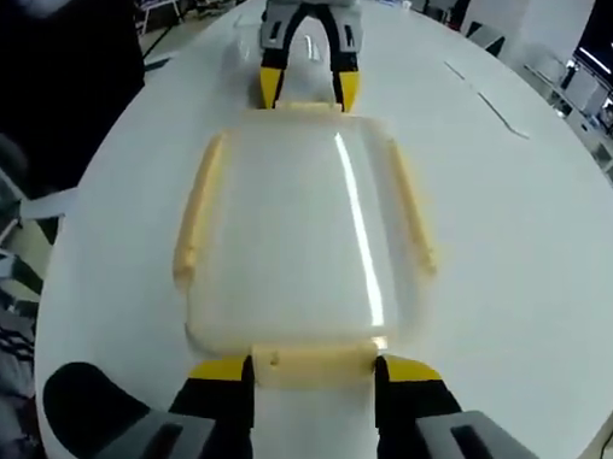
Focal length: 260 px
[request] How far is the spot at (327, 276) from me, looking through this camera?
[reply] around 14.3 cm
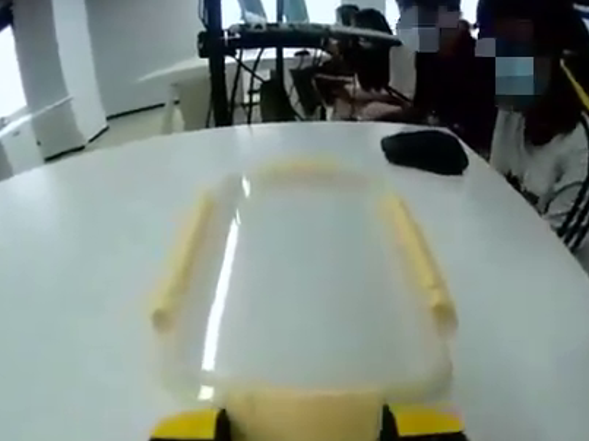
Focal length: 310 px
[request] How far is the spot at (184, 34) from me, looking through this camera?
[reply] around 355.9 cm
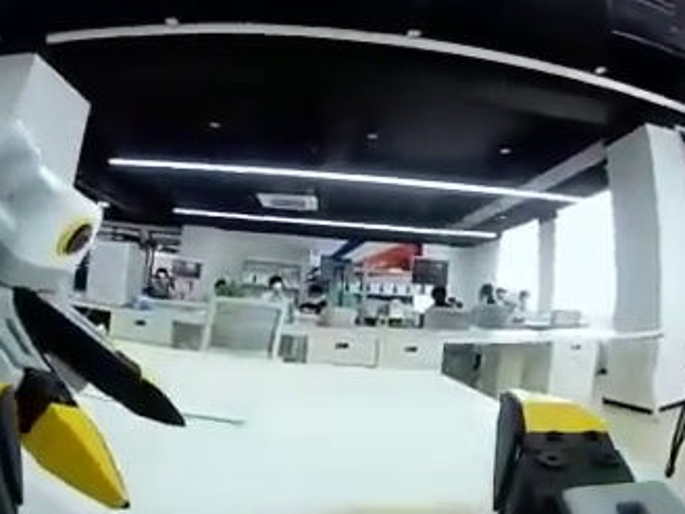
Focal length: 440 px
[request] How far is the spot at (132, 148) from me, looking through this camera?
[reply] around 460.8 cm
